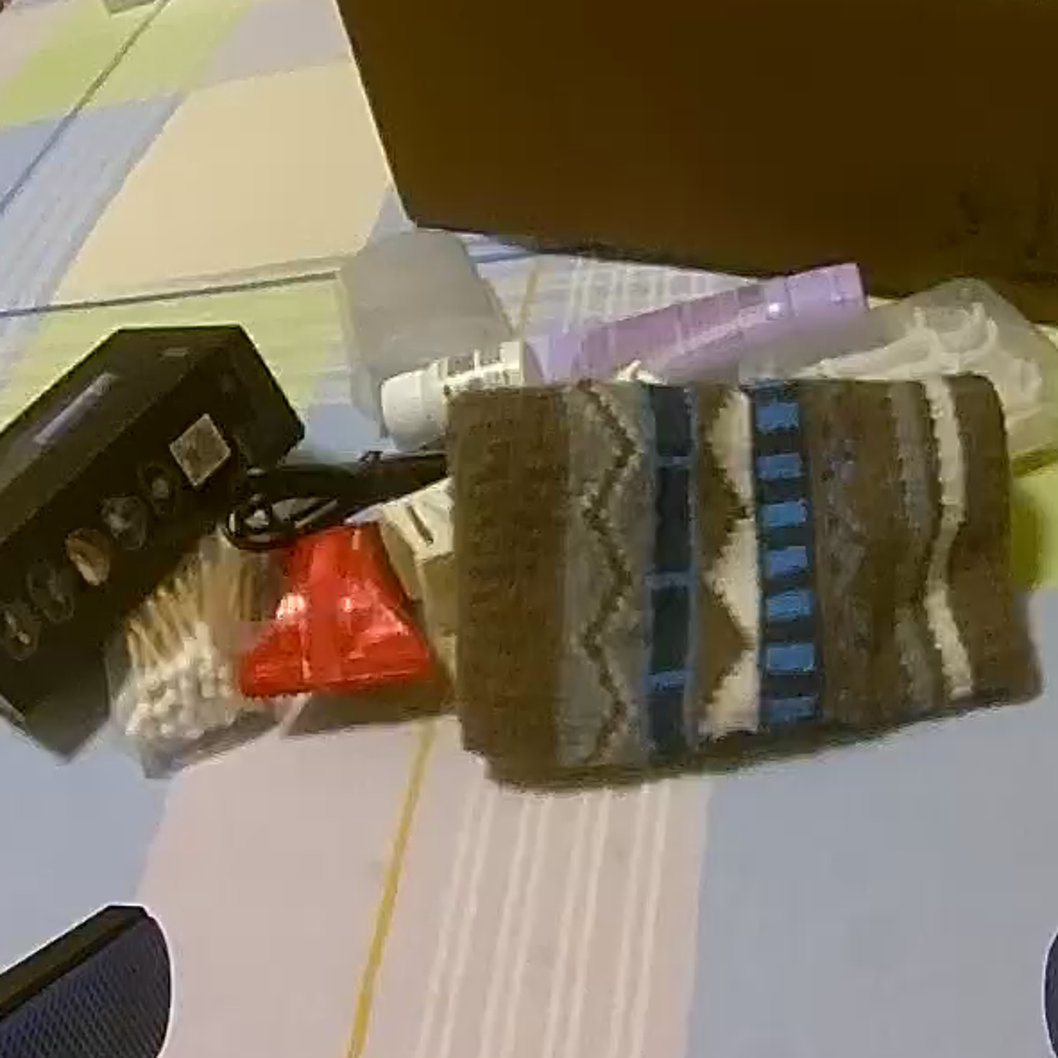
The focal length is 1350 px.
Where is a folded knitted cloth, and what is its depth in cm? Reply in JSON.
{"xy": [738, 580], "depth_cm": 32.4}
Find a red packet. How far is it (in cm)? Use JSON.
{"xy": [335, 623], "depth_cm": 34.4}
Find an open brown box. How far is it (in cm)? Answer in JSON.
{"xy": [844, 129], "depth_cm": 38.7}
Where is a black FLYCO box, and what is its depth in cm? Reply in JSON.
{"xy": [83, 527], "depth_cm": 35.7}
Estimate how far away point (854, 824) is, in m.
0.310
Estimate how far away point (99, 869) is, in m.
0.339
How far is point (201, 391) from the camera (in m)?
0.380
